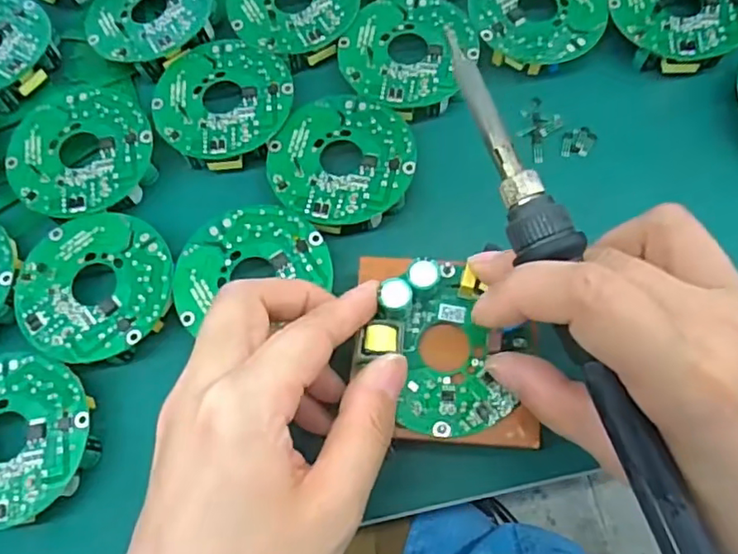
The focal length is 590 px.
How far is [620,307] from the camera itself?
0.155m

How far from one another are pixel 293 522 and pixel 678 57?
26.0cm

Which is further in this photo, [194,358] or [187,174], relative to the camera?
[187,174]

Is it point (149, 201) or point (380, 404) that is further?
point (149, 201)

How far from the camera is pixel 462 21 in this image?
0.281m

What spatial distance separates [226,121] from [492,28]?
5.23 inches

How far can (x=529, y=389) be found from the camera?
0.200 metres

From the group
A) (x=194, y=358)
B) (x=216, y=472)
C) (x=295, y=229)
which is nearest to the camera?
(x=216, y=472)

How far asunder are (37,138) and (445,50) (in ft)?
0.631

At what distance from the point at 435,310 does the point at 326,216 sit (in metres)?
0.064

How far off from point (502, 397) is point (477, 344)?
2.2 centimetres

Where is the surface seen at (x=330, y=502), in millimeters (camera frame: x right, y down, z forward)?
(-11, 65, 168)

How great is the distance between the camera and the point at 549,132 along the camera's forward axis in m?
0.276

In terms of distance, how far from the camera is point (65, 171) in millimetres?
263

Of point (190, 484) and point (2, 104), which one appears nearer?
point (190, 484)

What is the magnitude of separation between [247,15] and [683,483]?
268 mm

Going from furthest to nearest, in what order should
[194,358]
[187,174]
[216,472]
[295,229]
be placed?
[187,174] > [295,229] > [194,358] > [216,472]

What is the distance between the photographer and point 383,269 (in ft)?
0.766

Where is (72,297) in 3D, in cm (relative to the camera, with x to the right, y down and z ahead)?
(-12.4, 0.9, 24.5)

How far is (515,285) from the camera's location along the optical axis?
6.74 inches

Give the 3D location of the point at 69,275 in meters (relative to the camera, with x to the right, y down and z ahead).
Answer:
(-0.127, 0.000, 0.248)

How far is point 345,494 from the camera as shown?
17.1 cm

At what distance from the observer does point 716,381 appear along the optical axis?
0.499 ft
